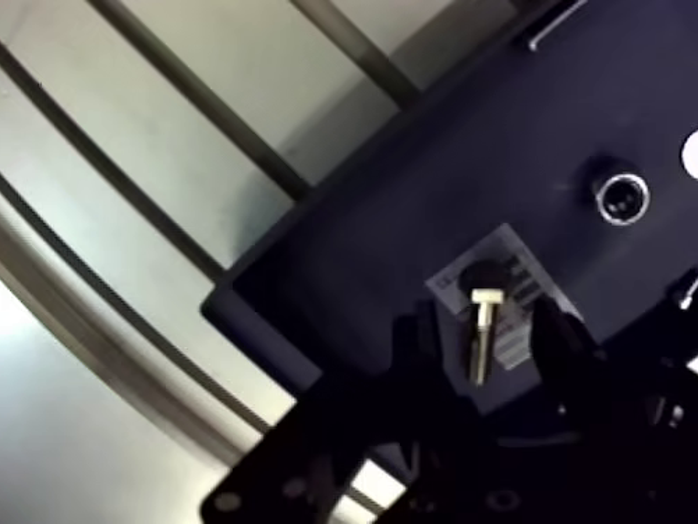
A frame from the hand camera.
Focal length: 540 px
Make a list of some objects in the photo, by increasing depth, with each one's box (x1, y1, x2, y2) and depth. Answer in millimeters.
1. silver metal ring: [595, 173, 651, 227]; 160 mm
2. metal bolt: [458, 259, 511, 386]; 172 mm

